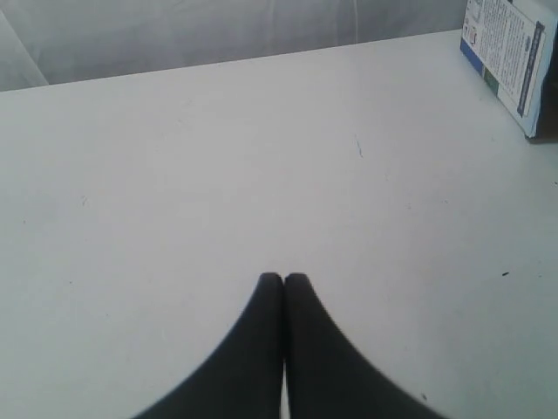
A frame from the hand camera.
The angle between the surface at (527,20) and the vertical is 1 deg.
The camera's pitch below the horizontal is 46 deg.
